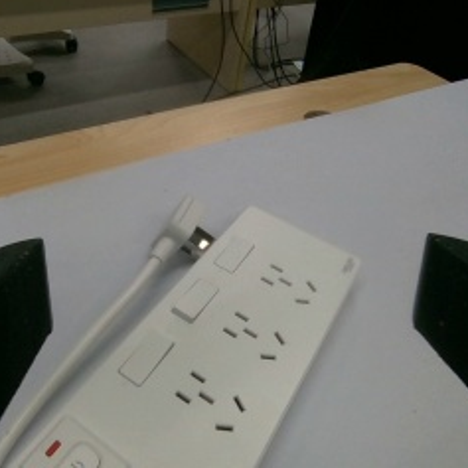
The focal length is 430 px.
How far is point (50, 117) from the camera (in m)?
1.574
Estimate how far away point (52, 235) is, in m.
0.302
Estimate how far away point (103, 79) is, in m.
1.805
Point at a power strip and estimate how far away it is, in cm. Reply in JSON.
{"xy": [180, 403], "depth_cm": 20.1}
